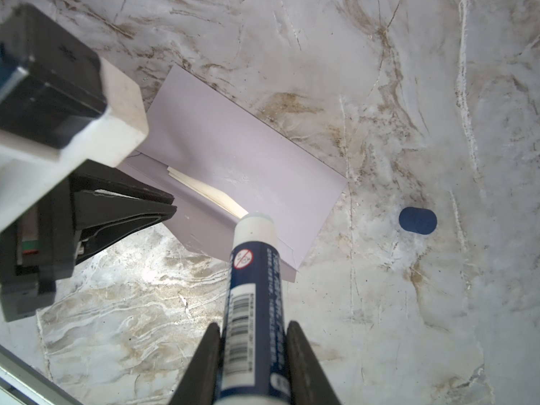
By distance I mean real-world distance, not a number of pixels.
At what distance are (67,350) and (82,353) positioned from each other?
0.016 metres

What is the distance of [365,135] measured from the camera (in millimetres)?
273

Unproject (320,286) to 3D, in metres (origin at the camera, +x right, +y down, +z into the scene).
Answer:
(0.055, 0.087, 0.277)

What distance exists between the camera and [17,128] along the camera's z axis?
0.249ft

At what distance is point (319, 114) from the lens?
0.872 ft

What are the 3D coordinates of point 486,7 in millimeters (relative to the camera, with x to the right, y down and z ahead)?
(236, -201, 279)

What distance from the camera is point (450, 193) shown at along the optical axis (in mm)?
287

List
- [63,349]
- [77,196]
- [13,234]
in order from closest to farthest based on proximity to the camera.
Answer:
1. [13,234]
2. [77,196]
3. [63,349]

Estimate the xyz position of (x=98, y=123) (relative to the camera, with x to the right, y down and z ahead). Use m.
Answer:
(-0.062, -0.027, 0.083)

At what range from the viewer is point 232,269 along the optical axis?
109 millimetres

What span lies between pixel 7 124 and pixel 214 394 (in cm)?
10.3

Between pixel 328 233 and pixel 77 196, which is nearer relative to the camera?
pixel 77 196

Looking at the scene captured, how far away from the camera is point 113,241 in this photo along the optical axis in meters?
0.178

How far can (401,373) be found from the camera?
294mm

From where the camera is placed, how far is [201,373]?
67 millimetres

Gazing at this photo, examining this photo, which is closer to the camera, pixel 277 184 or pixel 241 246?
pixel 241 246

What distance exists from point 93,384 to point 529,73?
0.579 metres

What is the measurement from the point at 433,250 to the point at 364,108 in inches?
6.62

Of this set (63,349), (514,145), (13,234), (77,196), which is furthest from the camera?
(514,145)

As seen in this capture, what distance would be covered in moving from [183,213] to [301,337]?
20.4 cm

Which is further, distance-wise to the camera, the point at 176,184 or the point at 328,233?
the point at 328,233

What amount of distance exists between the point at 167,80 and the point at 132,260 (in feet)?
0.600

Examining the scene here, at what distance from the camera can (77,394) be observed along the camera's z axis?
25.6 centimetres
